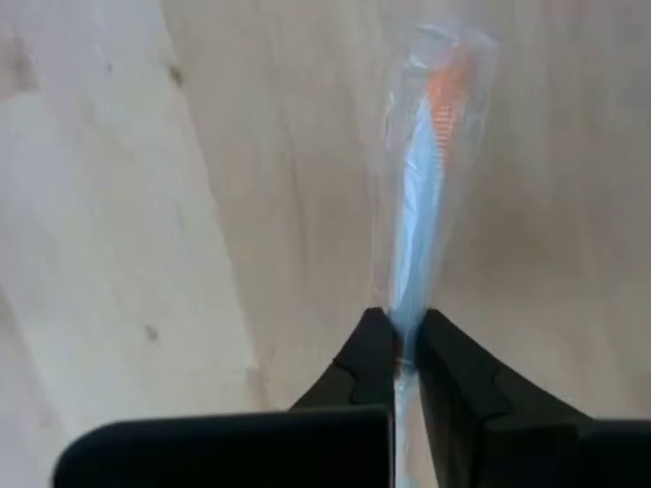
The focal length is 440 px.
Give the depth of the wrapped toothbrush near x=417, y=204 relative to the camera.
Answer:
The depth is 4.6 in.
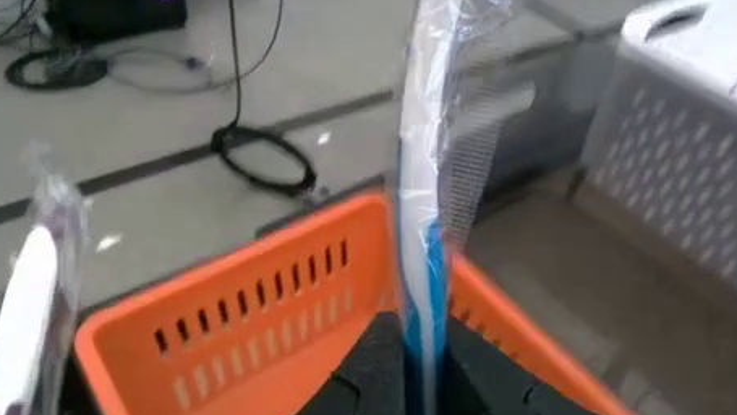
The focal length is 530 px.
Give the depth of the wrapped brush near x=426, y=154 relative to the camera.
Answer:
The depth is 3.5 in.
